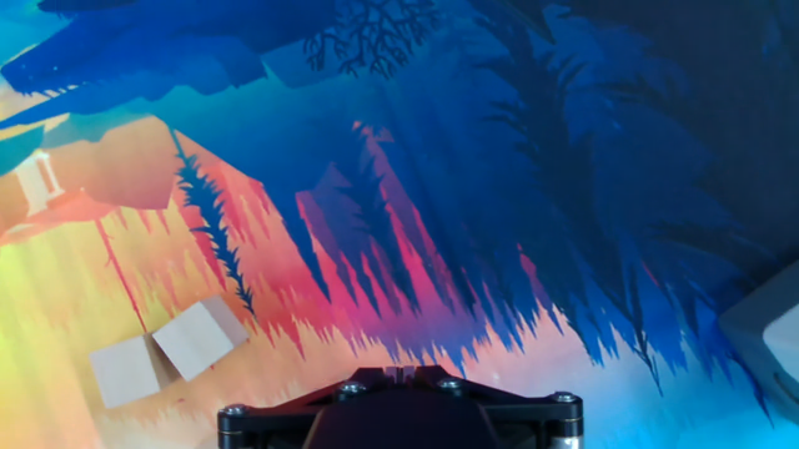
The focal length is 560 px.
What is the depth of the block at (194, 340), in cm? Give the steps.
Actual size ~ 3.8 cm
Opposite edges: (170, 358), (232, 313)
Apparent size = sqrt((232 - 170)**2 + (358 - 313)**2) = 77 px
Depth = focal length * actual size / apparent size = 560 * 3.8 / 77 = 27.6 cm
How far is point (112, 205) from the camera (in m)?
0.317
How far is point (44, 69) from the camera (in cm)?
31.7
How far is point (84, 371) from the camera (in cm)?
31.7
